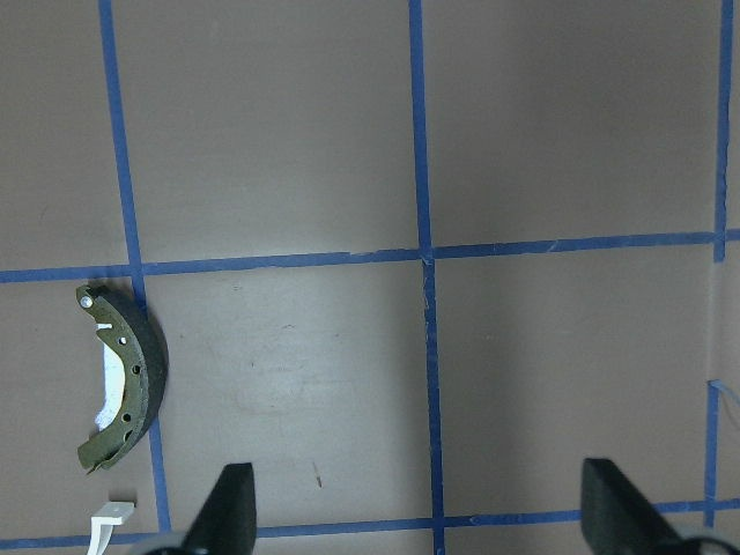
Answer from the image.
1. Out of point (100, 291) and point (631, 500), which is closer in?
point (631, 500)
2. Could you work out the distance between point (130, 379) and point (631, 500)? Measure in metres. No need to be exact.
0.41
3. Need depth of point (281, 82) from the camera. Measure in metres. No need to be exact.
0.42
